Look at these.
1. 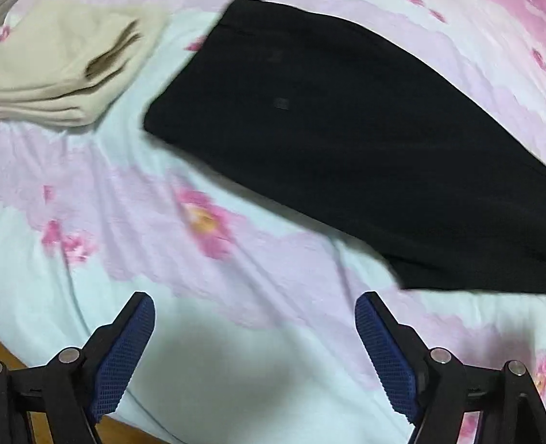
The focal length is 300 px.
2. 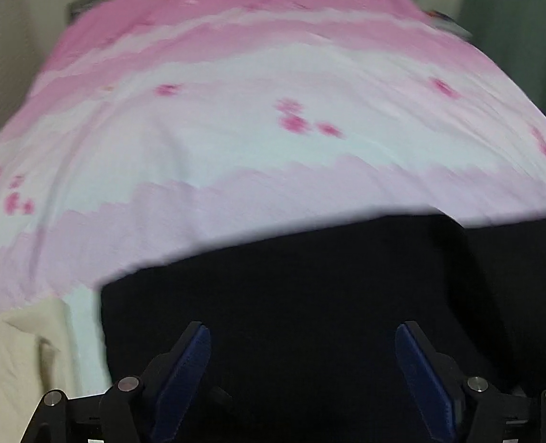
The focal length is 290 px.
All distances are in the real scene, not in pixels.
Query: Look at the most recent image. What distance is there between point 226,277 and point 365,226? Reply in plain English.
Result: Close to 0.168 metres.
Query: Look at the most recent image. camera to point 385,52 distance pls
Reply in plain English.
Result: Maybe 0.582 metres.
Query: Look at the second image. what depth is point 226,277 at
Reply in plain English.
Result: Estimated at 0.302 metres.
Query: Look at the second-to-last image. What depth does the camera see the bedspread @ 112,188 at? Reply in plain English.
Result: Roughly 0.279 metres.
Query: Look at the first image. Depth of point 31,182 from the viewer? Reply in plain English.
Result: Around 0.286 metres.
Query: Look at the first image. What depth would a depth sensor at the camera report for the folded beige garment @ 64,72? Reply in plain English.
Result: It's 0.271 metres away.
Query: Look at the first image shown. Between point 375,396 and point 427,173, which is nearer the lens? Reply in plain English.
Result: Point 375,396 is nearer the lens.
